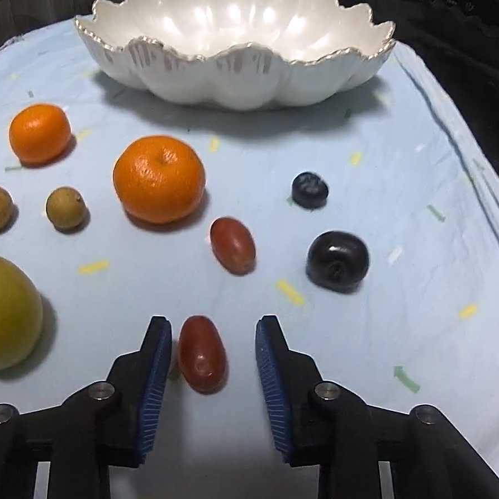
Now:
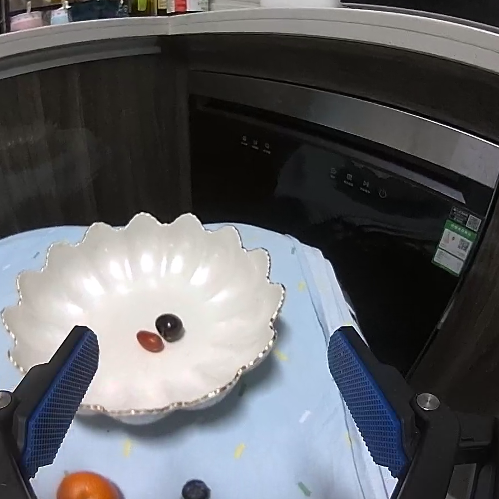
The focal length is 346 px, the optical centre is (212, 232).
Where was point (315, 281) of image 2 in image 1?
[407, 61]
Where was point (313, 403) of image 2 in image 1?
[425, 140]
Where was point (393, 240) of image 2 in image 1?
[478, 54]
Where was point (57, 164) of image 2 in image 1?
out of view
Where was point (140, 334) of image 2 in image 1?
hidden
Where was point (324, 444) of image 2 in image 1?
[445, 176]
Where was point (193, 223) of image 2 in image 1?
out of view
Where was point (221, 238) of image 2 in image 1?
out of view
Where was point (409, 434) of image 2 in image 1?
on the gripper
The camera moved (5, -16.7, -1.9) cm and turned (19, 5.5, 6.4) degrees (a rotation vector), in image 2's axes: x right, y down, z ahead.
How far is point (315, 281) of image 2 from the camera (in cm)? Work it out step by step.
Match in image 1: (407, 61)
Lens distortion: too large to triangulate
Estimated depth: about 41.8 cm
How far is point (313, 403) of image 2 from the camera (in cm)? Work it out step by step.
Match in image 1: (425, 140)
Lens distortion: too large to triangulate
Estimated depth: about 28.1 cm
